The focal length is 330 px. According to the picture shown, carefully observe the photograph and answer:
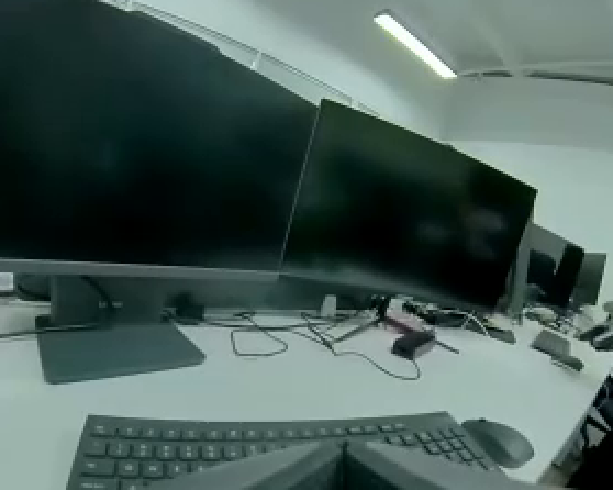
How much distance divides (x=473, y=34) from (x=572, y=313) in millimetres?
3403

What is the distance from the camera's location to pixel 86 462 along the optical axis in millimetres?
199

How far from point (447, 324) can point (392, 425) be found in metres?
0.728

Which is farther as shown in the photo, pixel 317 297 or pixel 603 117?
pixel 603 117

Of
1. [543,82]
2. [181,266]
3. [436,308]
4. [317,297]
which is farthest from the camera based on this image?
[543,82]

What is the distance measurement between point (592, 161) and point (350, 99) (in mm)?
2731

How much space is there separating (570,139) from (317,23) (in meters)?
3.013

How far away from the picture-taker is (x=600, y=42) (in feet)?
7.850

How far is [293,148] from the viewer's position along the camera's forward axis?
0.558 meters

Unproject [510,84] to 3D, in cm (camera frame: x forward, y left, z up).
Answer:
(371.9, -260.0, 216.3)

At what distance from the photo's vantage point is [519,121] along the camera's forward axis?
3.567m

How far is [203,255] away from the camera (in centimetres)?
49.0

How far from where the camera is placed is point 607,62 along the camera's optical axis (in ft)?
7.672

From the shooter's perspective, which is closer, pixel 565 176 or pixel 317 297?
pixel 317 297

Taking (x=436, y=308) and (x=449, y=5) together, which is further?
(x=449, y=5)

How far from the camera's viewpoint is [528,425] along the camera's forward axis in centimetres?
42.7

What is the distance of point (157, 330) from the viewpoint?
0.491 m

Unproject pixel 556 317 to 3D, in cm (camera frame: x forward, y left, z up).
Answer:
(153.2, -139.7, -37.8)

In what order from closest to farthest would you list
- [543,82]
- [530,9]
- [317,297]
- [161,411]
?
[161,411]
[317,297]
[530,9]
[543,82]

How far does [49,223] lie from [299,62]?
3278 millimetres

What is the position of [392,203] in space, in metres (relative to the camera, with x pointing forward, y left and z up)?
(0.683, -0.179, 0.090)

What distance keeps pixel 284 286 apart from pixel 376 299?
0.301 metres

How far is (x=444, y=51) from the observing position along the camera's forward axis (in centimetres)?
382.3
